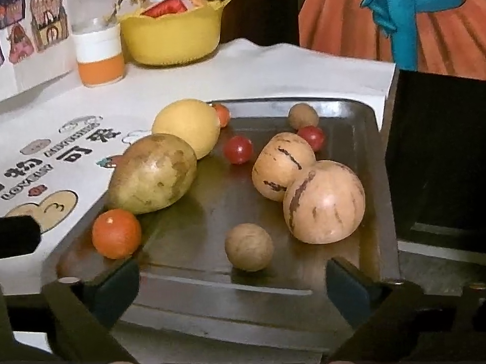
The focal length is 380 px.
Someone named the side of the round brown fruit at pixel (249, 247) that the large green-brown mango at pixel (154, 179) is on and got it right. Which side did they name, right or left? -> Left.
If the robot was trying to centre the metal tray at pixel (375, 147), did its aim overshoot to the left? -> Yes.
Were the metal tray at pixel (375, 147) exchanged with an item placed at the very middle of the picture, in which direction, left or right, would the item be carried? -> Right.
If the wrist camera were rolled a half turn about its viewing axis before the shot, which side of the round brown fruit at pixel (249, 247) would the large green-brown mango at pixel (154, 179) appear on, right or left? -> Right.
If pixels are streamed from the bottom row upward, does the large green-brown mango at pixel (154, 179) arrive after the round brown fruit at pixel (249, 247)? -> Yes.
